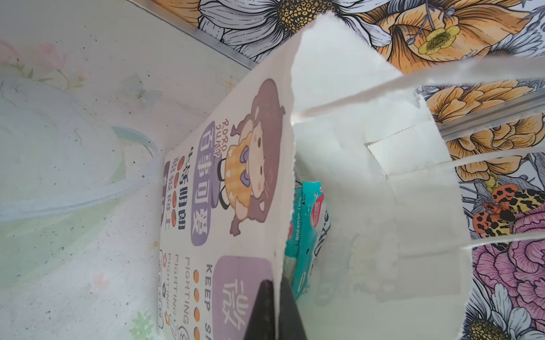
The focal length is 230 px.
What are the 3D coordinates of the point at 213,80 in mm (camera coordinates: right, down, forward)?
(-99, -142, 390)

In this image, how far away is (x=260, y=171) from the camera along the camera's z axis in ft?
0.354

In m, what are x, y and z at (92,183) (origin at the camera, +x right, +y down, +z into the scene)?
(-0.200, 0.013, 0.260)

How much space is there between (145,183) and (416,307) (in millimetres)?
318

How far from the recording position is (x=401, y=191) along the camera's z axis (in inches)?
8.98

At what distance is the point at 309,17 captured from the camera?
39.0 centimetres

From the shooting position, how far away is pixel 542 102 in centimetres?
53.4

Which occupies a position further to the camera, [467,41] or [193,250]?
[467,41]

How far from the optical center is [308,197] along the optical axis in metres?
0.219

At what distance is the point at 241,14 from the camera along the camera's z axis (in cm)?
39.0

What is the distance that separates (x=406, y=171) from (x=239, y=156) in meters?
0.172

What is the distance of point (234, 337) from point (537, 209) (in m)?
0.753

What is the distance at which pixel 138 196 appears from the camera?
0.284 metres

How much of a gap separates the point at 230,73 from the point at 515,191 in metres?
0.723

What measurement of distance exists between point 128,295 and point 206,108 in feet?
0.824

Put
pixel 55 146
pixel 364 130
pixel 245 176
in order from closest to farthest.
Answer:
pixel 245 176 → pixel 364 130 → pixel 55 146

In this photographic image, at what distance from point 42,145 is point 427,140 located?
1.225ft

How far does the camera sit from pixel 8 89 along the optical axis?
23.6 centimetres

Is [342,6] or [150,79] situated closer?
[150,79]

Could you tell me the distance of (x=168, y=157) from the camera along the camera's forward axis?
0.299m

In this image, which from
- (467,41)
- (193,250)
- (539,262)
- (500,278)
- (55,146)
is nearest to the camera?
(193,250)

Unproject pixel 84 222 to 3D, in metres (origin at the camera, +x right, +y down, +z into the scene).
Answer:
(-0.199, 0.051, 0.249)

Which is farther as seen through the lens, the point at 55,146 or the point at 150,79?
the point at 150,79
